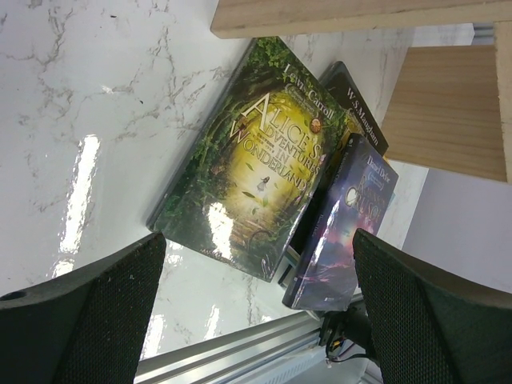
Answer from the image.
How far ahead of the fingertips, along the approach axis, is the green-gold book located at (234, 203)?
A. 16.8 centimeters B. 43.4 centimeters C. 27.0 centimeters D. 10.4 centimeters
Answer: D
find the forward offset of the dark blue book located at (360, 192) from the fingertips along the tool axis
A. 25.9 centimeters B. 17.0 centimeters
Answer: B
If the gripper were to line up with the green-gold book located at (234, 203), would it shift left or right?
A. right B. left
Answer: B
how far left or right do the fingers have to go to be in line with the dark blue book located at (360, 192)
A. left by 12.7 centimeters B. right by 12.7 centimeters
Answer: B
